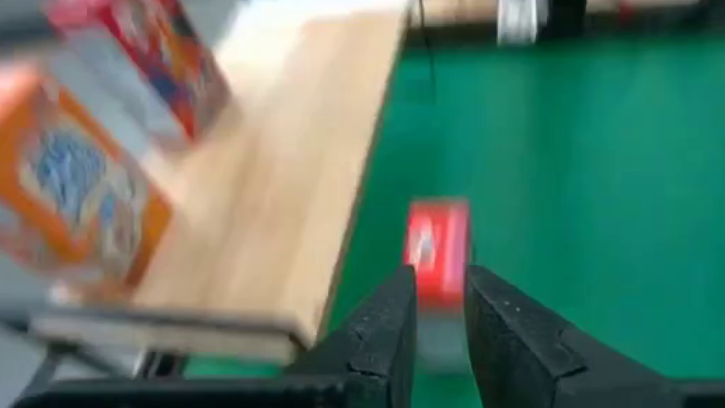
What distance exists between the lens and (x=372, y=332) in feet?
0.232

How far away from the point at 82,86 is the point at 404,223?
8.941 ft

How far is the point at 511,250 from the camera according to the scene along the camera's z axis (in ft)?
1.344

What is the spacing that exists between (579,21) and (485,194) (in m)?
0.279

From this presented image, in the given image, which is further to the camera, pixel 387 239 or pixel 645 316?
pixel 387 239

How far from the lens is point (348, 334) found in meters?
0.071

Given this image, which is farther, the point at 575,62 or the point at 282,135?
the point at 575,62

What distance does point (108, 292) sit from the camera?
288 mm

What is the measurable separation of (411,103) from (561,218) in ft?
0.802

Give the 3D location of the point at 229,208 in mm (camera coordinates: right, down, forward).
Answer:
(-92, 3, 326)

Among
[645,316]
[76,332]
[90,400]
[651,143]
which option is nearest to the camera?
[90,400]

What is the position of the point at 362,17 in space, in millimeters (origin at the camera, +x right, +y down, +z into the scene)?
(1, -182, 444)

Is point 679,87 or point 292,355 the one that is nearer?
point 292,355

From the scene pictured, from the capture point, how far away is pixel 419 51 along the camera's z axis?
0.629 meters

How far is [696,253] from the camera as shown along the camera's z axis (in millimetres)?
362

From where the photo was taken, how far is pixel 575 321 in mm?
355

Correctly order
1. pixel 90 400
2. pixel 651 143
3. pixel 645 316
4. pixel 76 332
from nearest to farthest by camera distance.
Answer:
pixel 90 400, pixel 76 332, pixel 645 316, pixel 651 143

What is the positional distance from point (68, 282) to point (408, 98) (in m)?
0.417

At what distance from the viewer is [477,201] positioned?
0.453 metres

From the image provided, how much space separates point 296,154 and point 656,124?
1.244 feet

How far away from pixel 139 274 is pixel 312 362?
0.903 ft

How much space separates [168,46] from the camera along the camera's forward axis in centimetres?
34.9

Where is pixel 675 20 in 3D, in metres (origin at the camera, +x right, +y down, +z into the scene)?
(0.373, -0.220, 0.509)
